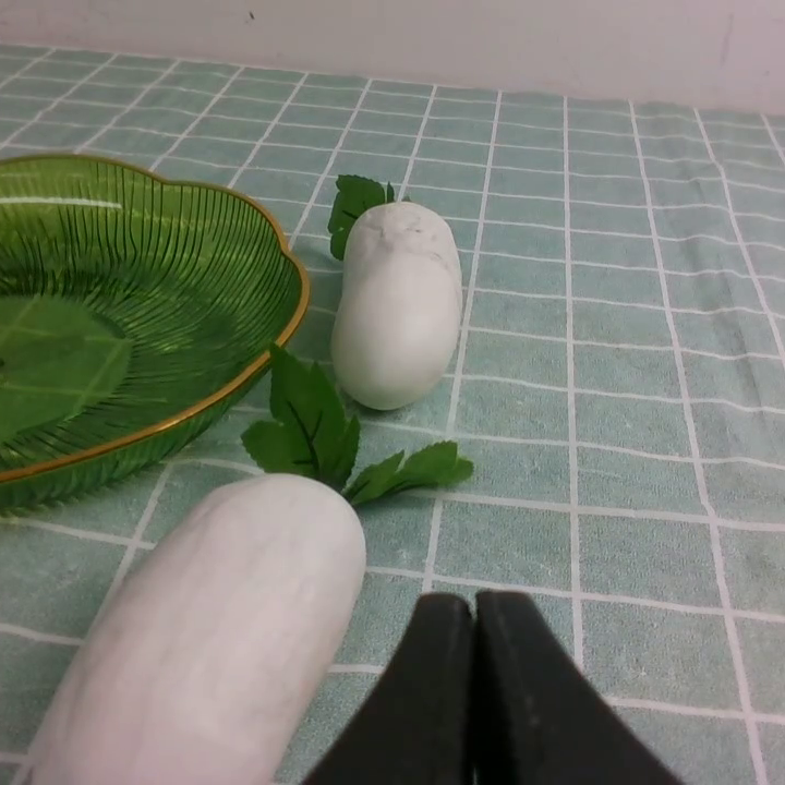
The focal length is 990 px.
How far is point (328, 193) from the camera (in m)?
0.566
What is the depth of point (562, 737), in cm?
8.2
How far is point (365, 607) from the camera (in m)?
0.308
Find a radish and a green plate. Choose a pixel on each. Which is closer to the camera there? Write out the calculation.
Radish: pixel (200, 663), depth ≈ 22.9 cm
Green plate: pixel (7, 319), depth ≈ 42.8 cm
Compare the depths: 22.9 < 42.8
Closer: radish
